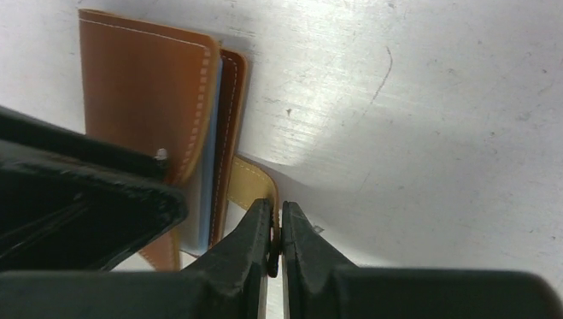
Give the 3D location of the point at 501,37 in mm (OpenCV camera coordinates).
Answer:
(68, -38, 113)

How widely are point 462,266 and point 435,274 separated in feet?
0.415

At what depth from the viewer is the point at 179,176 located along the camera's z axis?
5.89 inches

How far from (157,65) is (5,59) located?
0.109m

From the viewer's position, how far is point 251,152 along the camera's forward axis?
0.158 metres

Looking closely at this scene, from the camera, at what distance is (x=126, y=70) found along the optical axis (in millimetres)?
150

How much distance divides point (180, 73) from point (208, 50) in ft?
0.049

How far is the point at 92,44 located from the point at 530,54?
16.1 cm

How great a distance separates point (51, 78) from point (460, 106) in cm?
18.7

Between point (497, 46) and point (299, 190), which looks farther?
point (299, 190)

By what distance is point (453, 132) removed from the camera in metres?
0.127

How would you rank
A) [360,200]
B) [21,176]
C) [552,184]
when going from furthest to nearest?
[360,200] → [552,184] → [21,176]

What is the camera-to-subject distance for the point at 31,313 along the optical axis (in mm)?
31

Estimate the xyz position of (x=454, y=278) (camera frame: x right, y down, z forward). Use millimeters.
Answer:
(16, 11, 33)

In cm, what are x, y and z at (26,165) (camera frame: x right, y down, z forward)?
(-6.6, 0.2, 9.5)

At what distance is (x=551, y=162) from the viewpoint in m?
0.120

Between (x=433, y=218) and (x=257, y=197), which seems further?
(x=257, y=197)

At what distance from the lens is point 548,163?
0.120m

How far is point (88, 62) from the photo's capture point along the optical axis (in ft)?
0.519

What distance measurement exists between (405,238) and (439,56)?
70mm

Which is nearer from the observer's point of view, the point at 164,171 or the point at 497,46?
the point at 497,46

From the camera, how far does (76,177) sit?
0.104m

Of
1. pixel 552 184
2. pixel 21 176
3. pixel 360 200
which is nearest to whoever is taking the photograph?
pixel 21 176
